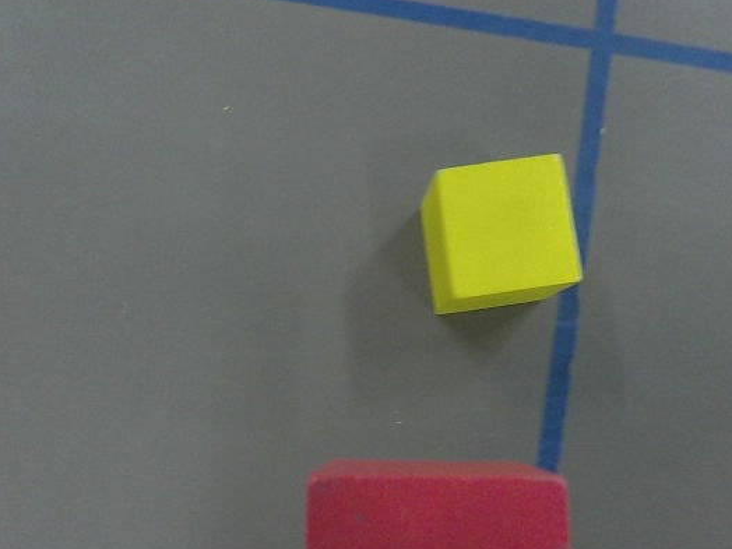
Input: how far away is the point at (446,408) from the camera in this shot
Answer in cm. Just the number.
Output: 26.8
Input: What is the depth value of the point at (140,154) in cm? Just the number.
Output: 28.5
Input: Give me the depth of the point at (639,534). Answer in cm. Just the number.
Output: 26.4
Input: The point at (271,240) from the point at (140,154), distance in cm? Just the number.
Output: 6.9
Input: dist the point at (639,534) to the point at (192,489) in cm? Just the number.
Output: 18.6
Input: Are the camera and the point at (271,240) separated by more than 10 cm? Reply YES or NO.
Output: YES
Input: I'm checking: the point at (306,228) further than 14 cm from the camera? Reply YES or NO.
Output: YES
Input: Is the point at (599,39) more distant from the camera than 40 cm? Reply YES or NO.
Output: NO
